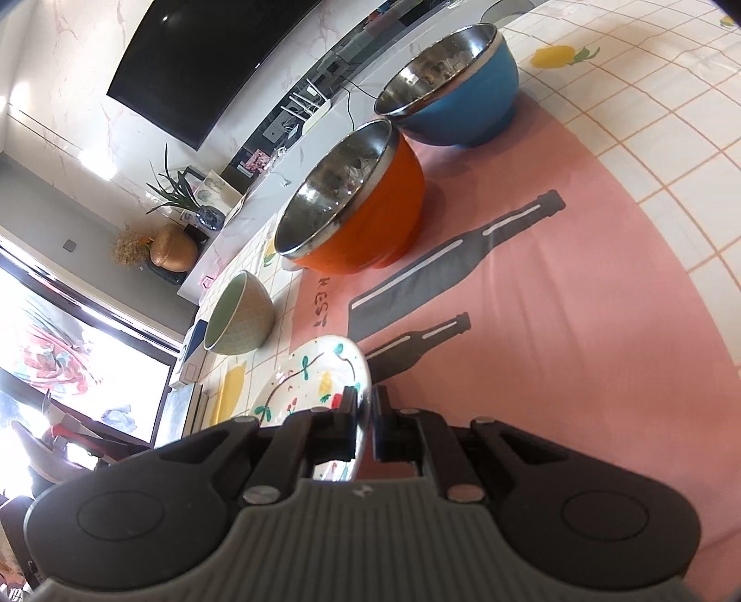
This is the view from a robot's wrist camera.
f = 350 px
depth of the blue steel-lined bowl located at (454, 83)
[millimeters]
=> 180 millimeters
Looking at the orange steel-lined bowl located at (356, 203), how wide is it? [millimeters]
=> 107 millimeters
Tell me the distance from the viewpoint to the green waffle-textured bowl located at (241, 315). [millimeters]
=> 321 millimeters
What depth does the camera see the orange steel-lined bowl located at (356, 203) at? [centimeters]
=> 19.2 centimeters
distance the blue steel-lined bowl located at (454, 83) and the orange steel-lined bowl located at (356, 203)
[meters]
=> 0.104 meters
